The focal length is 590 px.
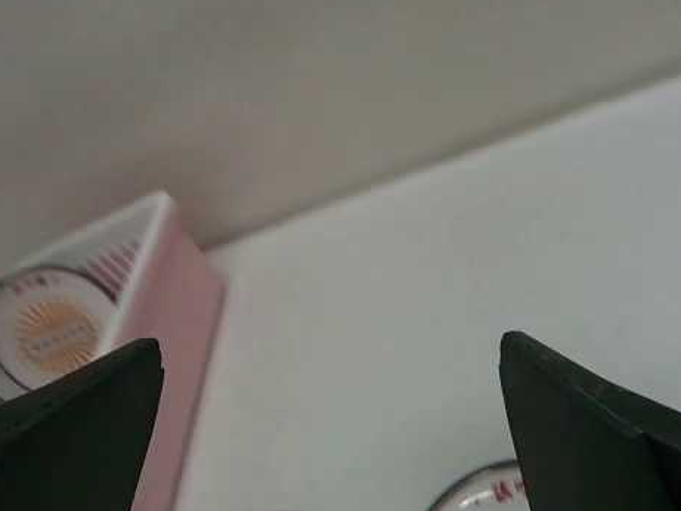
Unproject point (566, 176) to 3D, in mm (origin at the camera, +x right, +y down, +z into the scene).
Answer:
(230, -80, 590)

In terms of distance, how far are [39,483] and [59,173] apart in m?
0.795

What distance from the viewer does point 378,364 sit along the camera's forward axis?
0.558 meters

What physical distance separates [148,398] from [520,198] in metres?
0.528

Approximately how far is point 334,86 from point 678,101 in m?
0.357

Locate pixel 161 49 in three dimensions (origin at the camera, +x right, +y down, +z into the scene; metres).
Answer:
(-0.196, -0.226, 0.646)

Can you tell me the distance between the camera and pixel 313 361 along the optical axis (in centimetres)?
60.6

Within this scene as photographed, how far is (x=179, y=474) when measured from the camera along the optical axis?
592 millimetres

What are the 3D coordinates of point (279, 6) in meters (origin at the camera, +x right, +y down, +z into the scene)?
(-0.061, -0.253, 0.599)

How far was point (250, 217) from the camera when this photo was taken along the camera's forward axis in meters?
0.825

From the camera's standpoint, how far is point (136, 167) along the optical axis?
2.549 feet

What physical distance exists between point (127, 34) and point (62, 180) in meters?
0.264

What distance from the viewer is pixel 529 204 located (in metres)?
0.592

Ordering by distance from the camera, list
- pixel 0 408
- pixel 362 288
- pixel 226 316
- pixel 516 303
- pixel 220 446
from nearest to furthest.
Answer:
pixel 0 408 < pixel 516 303 < pixel 220 446 < pixel 362 288 < pixel 226 316

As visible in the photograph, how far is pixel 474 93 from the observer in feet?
2.135

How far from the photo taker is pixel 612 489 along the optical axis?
0.083 meters

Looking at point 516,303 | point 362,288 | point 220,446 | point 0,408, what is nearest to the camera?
point 0,408

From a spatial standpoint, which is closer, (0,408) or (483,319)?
(0,408)

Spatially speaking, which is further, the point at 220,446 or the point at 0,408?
the point at 220,446

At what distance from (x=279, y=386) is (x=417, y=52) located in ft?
1.246

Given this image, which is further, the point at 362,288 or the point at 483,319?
the point at 362,288

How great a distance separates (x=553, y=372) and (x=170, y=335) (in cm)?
57.1

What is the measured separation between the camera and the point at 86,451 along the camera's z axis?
10.6 centimetres
